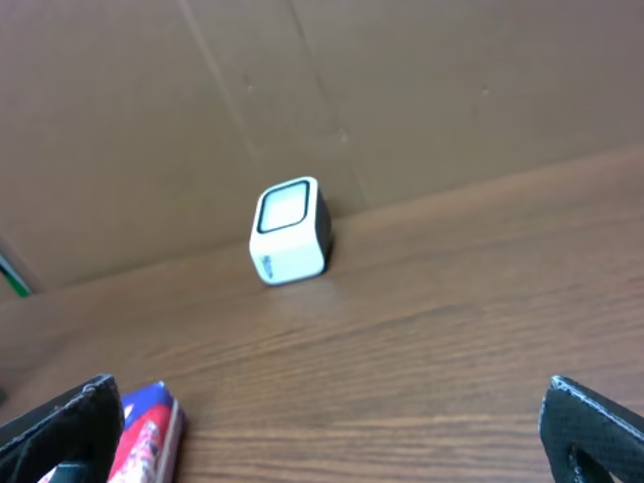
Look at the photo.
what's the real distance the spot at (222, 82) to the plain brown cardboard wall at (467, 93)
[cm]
33.7
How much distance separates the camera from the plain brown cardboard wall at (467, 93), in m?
0.543
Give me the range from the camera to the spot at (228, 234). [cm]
75.7
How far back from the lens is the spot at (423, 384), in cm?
32.7
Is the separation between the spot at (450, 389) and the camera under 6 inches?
no
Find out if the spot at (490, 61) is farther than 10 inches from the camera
yes
